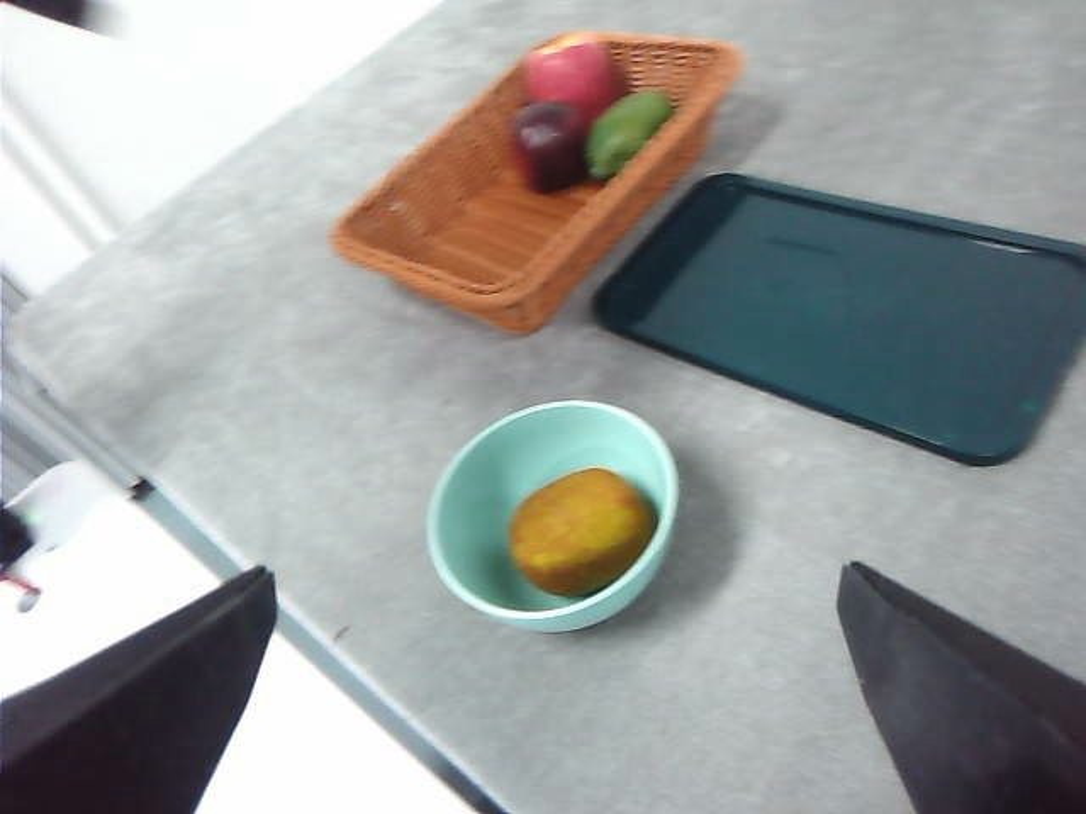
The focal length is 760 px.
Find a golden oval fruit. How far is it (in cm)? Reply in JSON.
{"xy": [581, 531], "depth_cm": 36.0}
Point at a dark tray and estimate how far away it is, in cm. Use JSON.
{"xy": [849, 306], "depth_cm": 45.6}
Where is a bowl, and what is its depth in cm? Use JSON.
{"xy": [494, 511], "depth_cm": 40.3}
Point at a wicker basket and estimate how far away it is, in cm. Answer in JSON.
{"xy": [494, 223], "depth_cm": 59.8}
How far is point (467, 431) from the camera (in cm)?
48.0
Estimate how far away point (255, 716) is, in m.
0.397
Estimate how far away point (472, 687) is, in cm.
37.3
